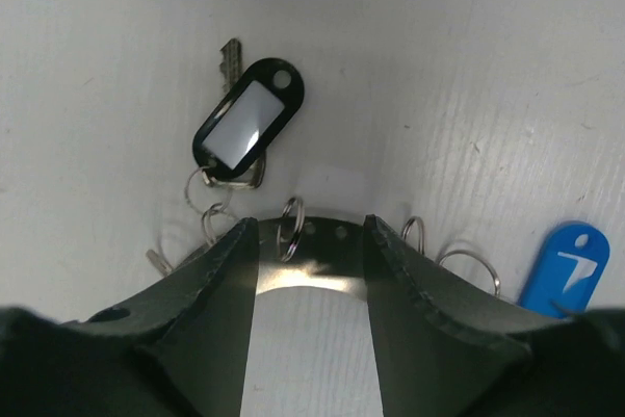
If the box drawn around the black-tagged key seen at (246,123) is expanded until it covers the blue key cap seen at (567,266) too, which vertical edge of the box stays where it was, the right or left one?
Left.
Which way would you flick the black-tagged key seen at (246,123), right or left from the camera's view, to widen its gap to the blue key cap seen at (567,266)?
Left.
